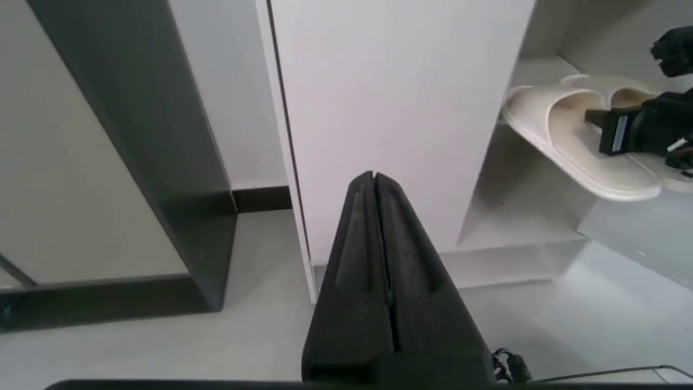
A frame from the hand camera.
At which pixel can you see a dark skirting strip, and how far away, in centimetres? column 260, row 199, 101.0 centimetres
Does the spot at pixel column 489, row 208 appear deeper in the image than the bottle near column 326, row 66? I can't see the bottle here.
